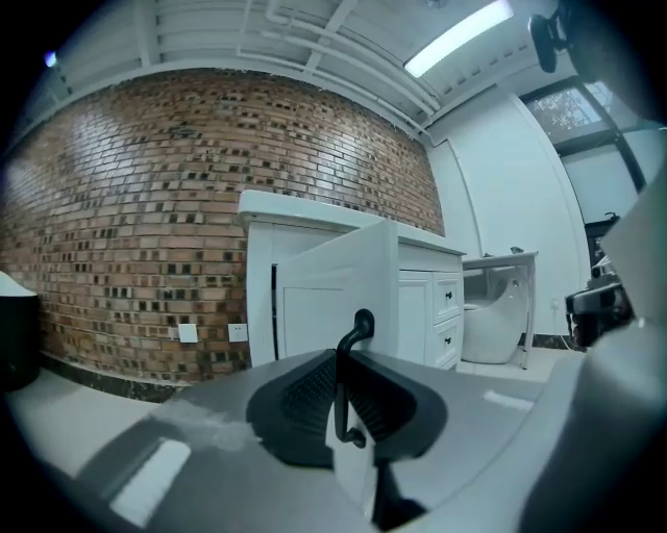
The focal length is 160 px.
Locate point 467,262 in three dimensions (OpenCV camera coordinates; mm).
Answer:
(878, -35, 870)

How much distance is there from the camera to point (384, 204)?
112.5 cm

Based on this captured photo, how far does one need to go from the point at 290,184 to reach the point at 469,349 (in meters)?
1.547

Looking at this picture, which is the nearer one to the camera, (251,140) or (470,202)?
(251,140)

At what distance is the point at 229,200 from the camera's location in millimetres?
672

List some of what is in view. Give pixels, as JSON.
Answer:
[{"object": "slim black bar handle", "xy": [361, 325]}]

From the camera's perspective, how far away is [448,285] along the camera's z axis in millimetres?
641

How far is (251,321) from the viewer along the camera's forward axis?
290 millimetres

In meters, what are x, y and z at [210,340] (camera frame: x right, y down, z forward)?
(-0.577, 0.335, 0.570)

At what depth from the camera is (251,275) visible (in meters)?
0.299

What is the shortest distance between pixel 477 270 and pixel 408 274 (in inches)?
51.86

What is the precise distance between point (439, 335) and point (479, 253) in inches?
47.23

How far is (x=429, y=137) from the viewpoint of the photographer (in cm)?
151.4

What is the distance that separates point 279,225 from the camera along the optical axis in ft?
1.083

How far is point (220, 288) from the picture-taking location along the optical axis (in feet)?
2.051

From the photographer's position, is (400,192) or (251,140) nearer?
(251,140)

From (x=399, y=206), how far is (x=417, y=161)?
32.49 inches

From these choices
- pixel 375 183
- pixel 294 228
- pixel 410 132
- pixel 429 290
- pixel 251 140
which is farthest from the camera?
pixel 410 132
